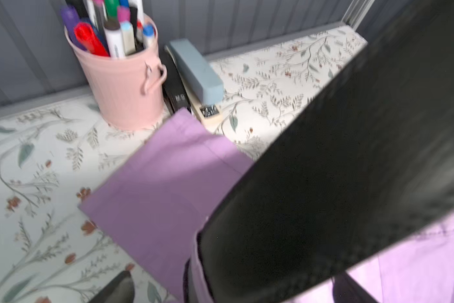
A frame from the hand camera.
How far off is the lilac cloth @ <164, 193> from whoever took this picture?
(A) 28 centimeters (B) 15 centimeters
A
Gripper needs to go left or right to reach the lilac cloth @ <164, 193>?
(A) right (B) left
B
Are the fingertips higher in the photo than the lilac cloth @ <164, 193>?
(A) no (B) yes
A
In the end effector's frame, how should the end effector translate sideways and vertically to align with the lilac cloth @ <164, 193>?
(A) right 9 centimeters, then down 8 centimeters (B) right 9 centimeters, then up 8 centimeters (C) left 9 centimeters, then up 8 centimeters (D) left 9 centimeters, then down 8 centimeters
D
